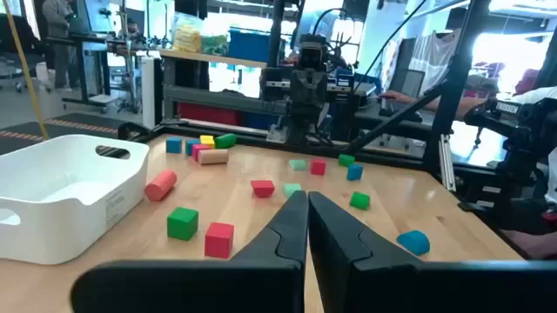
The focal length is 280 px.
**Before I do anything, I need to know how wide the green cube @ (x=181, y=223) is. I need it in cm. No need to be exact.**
4 centimeters

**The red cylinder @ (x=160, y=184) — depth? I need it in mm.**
440 millimeters

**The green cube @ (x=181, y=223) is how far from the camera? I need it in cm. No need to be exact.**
36 centimeters

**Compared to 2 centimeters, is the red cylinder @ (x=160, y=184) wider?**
Yes

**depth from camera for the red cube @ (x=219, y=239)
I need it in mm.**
337 millimeters

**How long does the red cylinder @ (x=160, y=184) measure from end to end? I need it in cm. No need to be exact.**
6 centimeters

